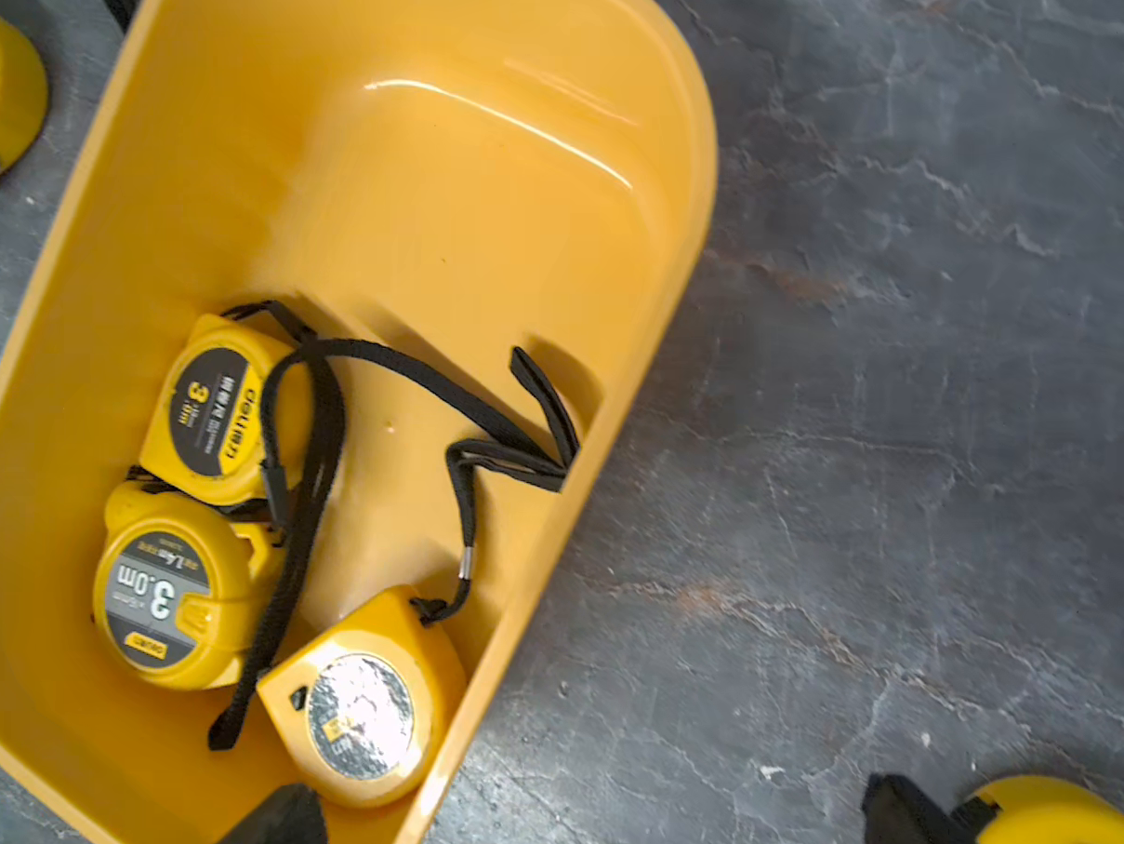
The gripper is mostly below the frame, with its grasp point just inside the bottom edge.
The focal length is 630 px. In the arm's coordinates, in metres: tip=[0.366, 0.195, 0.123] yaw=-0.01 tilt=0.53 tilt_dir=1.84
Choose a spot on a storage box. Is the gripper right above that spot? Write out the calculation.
Storage box: pixel (382, 180)
Going straight down, the gripper lands at: (646, 657)
Offset right in the image ≈ -0.095 m
Offset up in the image ≈ 0.156 m
Image right, in the arm's axes = (cos(yaw), sin(yaw)) = (cos(-0.01), sin(-0.01)) = (1.000, -0.010)
Image up, in the arm's axes = (-sin(yaw), cos(yaw)) = (0.010, 1.000)
Move = offset right × image right + offset up × image up = -0.095 × (1.000, -0.010) + 0.156 × (0.010, 1.000) = (-0.093, 0.157) m
New position = tip + move = (0.366, 0.195) + (-0.093, 0.157) = (0.273, 0.352) m
Distance to move = √((-0.093)² + 0.157²) = 0.182 m
Lined up (within 0.02 m)? 0.182 ≥ 0.02, so no
